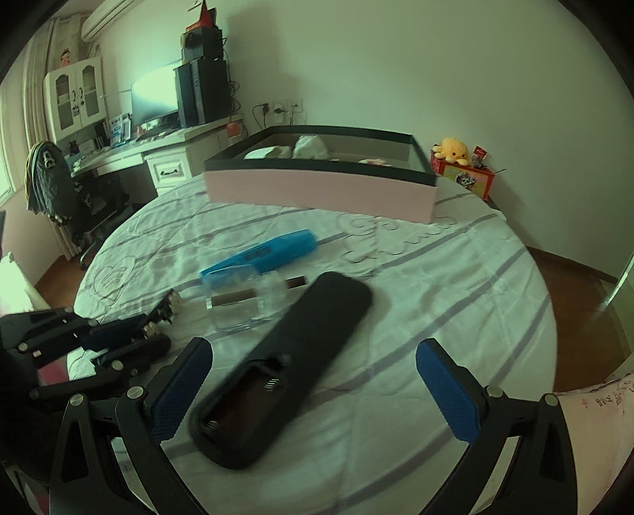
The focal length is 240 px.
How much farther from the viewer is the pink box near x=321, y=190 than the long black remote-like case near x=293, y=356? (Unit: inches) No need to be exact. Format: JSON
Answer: {"answer_in": 5}
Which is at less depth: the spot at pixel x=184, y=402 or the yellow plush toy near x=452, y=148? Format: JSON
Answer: {"answer": "spot at pixel x=184, y=402"}
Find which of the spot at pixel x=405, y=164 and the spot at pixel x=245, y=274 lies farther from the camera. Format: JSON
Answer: {"answer": "spot at pixel x=405, y=164"}
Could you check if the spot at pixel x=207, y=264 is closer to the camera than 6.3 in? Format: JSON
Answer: {"answer": false}
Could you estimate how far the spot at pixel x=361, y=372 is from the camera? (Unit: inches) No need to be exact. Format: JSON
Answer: {"answer_in": 5}
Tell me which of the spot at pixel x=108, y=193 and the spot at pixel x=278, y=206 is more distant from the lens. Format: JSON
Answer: {"answer": "spot at pixel x=108, y=193"}
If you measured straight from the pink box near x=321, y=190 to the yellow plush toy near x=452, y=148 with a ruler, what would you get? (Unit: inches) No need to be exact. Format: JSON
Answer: {"answer_in": 42}
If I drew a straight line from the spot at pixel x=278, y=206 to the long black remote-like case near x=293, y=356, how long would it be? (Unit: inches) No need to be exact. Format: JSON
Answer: {"answer_in": 8}
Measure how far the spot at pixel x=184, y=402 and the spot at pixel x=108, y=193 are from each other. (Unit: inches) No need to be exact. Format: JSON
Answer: {"answer_in": 79}
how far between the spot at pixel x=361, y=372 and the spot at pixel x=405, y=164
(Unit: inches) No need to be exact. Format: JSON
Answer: {"answer_in": 15}
